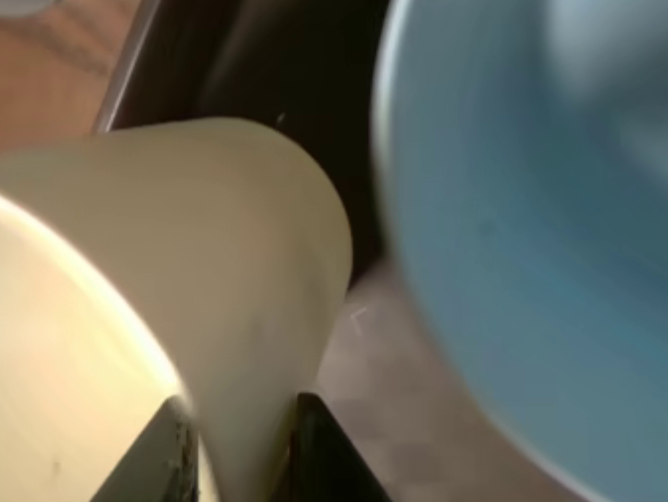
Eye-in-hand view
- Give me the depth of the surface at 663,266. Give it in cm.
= 12.8
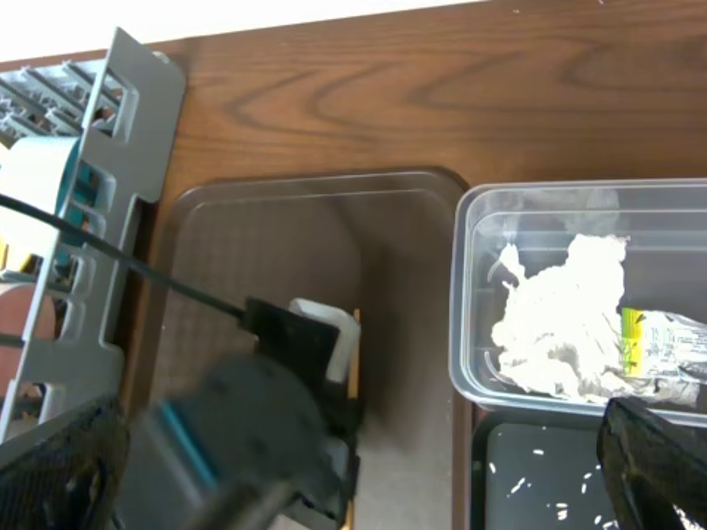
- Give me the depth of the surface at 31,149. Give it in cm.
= 39.7
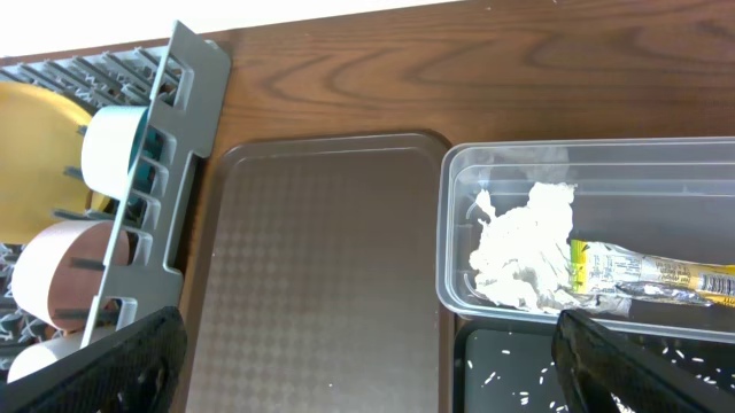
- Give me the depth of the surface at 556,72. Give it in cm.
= 40.0
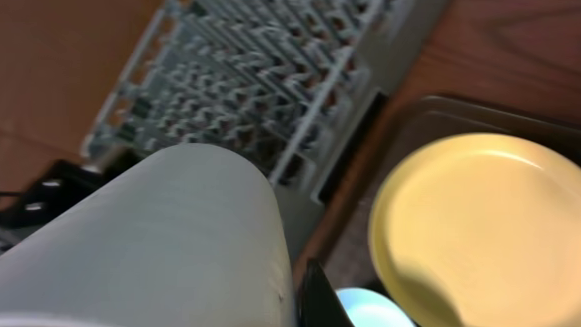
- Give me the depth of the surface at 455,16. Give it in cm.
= 38.4
